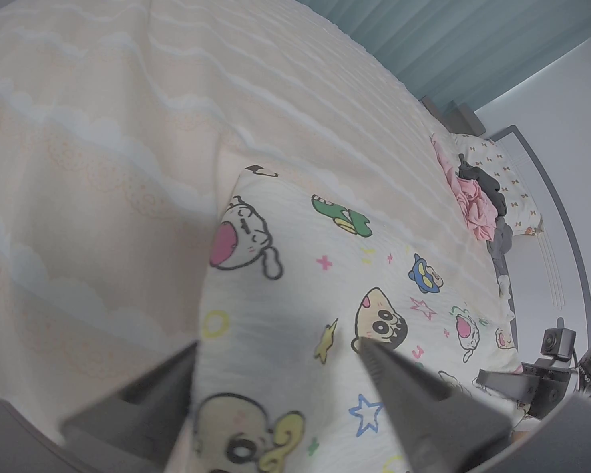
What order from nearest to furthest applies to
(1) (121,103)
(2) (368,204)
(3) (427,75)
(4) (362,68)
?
(1) (121,103)
(2) (368,204)
(4) (362,68)
(3) (427,75)

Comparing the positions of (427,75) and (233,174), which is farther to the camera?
(427,75)

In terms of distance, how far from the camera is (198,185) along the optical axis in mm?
116

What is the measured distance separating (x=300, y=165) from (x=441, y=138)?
37.57 inches

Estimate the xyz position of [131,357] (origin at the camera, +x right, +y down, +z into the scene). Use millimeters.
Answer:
(-66, 49, 62)

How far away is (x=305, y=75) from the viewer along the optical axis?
0.863 ft

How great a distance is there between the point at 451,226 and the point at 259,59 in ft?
1.54

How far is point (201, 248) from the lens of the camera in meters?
0.10

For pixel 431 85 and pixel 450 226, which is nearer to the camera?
pixel 450 226

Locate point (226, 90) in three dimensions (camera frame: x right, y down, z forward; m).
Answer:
(-0.062, -0.135, 0.161)

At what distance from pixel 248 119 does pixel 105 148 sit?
0.12 meters

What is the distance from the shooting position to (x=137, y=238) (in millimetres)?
80

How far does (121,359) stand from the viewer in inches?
2.35

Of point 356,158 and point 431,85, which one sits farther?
point 431,85

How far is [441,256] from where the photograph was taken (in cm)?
29.8

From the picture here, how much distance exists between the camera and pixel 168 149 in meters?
0.11

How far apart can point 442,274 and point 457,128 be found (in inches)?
63.19

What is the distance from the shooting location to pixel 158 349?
0.229ft

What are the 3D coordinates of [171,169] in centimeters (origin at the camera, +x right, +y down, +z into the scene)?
(-7.4, -4.0, 10.9)

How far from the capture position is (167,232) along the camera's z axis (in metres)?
0.09

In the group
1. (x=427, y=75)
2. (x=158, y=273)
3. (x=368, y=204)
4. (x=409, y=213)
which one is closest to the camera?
(x=158, y=273)

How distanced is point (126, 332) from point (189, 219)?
6.2cm
